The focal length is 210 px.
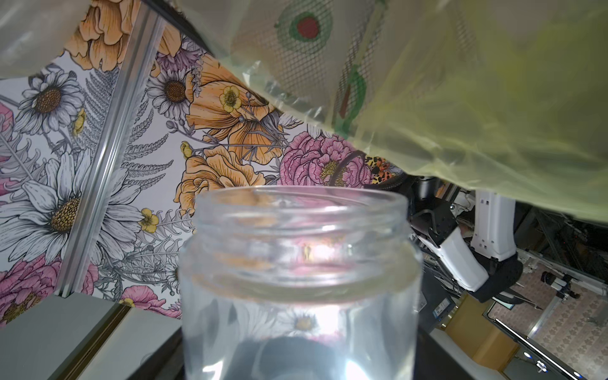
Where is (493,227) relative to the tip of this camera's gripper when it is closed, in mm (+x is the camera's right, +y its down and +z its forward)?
(378, 1, 317)

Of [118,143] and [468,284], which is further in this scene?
[118,143]

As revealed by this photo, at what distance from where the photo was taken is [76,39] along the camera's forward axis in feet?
1.211

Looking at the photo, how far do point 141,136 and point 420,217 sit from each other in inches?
27.44

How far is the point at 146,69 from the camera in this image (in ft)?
1.739

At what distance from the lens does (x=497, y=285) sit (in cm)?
42.6

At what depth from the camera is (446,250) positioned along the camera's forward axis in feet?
1.309

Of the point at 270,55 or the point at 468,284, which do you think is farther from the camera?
the point at 468,284

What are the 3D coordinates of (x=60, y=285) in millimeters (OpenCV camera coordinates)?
(-618, 208, 550)

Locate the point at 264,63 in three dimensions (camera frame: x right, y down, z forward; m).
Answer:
(-0.026, -0.097, 0.164)

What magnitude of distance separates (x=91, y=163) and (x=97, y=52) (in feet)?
0.782

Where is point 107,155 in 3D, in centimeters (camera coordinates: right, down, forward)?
(-48.5, -10.3, 53.9)

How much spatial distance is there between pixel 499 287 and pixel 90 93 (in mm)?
910

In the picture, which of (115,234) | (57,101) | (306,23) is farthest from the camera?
(115,234)

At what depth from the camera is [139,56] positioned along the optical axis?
0.511 metres

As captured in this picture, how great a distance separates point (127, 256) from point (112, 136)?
0.321 m

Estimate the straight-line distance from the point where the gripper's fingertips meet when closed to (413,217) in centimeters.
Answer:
37.4

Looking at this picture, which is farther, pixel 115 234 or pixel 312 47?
pixel 115 234

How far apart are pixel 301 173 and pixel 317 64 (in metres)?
0.497

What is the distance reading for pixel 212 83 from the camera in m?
0.571

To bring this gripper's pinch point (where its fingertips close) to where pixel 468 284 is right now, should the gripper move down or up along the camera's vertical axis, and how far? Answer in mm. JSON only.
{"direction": "down", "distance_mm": 111}

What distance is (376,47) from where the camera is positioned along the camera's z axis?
156mm

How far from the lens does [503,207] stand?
1.324ft

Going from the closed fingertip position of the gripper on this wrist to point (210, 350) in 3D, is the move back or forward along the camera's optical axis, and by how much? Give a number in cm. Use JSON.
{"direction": "back", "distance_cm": 4.0}

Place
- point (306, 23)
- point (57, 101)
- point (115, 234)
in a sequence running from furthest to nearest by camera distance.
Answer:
point (115, 234), point (57, 101), point (306, 23)

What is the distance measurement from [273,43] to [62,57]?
44.4 centimetres

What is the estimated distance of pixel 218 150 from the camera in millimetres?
610
